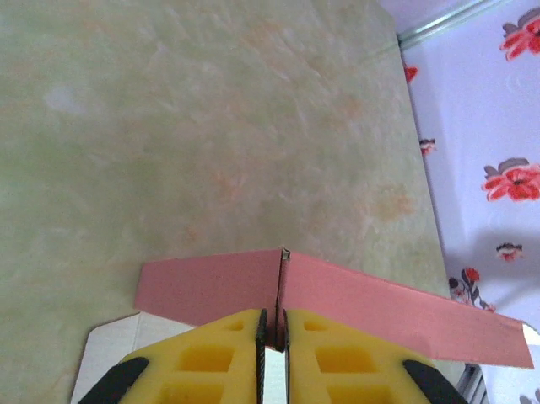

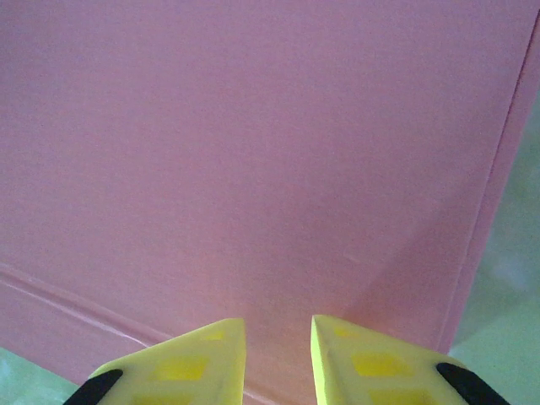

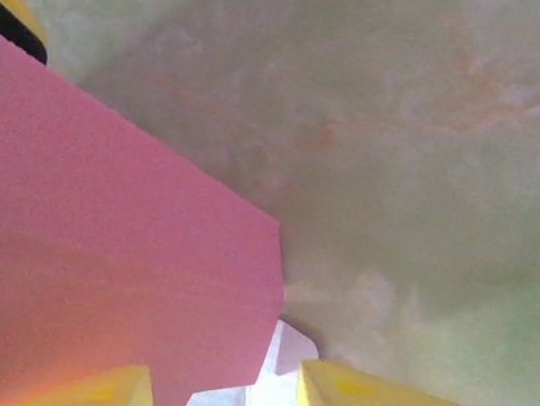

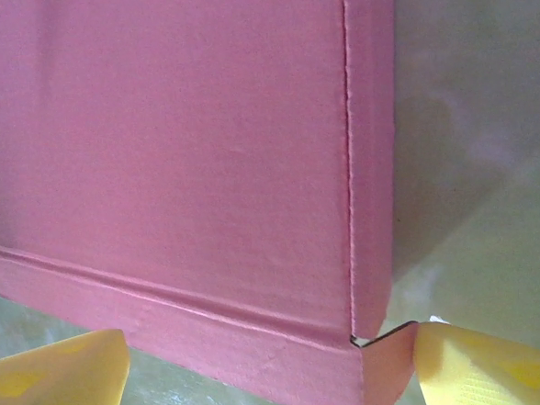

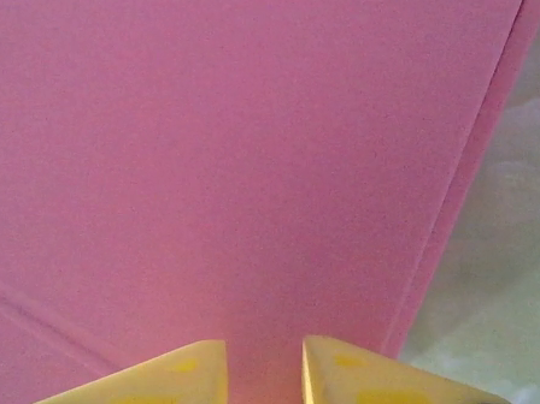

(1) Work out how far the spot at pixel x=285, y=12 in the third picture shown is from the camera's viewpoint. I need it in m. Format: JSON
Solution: {"value_m": 0.197}
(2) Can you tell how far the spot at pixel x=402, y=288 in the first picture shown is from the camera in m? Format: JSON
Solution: {"value_m": 0.128}
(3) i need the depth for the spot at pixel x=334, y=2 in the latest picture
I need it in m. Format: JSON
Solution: {"value_m": 0.113}
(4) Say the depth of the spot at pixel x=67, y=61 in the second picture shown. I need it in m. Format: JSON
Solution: {"value_m": 0.134}
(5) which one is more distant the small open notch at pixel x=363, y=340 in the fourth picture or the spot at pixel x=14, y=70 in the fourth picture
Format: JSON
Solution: {"value": "spot at pixel x=14, y=70 in the fourth picture"}
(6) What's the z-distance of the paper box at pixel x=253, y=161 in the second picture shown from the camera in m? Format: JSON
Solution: {"value_m": 0.114}
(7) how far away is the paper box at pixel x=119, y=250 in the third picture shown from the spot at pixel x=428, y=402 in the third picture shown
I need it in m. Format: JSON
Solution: {"value_m": 0.057}
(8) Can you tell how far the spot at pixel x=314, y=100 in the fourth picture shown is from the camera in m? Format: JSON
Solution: {"value_m": 0.079}
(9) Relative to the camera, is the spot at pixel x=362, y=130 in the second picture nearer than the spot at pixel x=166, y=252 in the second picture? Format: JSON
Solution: {"value": true}
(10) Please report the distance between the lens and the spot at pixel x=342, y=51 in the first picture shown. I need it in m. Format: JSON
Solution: {"value_m": 0.466}
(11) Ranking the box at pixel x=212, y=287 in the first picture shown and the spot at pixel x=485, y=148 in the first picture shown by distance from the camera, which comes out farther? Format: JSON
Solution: {"value": "spot at pixel x=485, y=148 in the first picture shown"}
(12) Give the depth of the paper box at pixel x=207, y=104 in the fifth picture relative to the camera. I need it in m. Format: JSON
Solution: {"value_m": 0.118}
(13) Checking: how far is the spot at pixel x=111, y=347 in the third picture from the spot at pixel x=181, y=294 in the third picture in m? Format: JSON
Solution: {"value_m": 0.024}
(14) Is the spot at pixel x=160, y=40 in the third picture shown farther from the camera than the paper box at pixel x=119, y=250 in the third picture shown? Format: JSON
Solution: {"value": true}
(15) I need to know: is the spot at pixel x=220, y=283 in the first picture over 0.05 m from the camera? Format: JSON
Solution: {"value": true}
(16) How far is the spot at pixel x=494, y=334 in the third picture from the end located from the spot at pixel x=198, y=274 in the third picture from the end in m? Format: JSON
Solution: {"value_m": 0.089}
